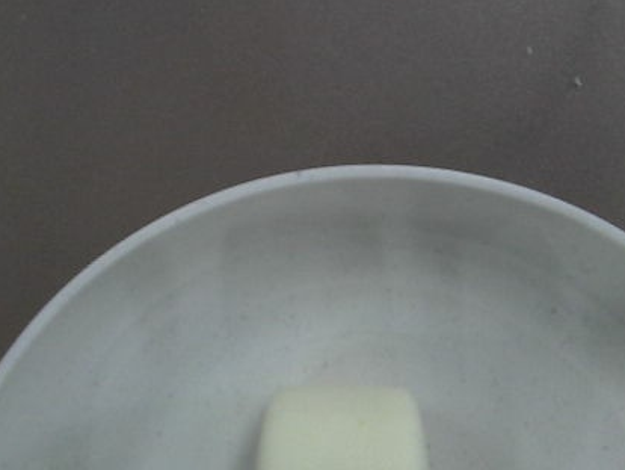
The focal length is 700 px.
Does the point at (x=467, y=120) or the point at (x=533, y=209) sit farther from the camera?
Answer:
The point at (x=467, y=120).
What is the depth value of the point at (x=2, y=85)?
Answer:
Approx. 184 millimetres.
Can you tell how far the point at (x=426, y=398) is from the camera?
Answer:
Approx. 175 millimetres.
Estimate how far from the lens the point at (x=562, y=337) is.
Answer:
Approx. 172 millimetres.
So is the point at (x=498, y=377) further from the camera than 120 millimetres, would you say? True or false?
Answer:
True.
